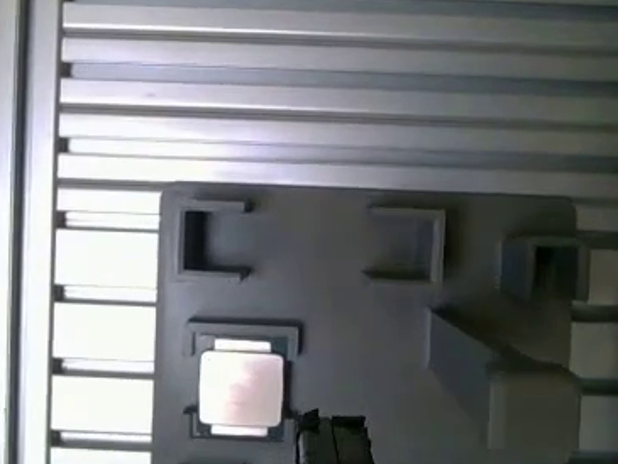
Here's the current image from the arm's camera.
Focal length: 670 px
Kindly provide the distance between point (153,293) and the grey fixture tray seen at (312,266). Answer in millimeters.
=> around 87 mm
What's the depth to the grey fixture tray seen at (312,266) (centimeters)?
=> around 34.9 cm
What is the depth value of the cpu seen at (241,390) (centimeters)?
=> around 33.4 cm
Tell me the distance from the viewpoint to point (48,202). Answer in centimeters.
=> around 35.1 cm
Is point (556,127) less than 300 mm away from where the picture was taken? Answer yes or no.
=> no
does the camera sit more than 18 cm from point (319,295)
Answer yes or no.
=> yes
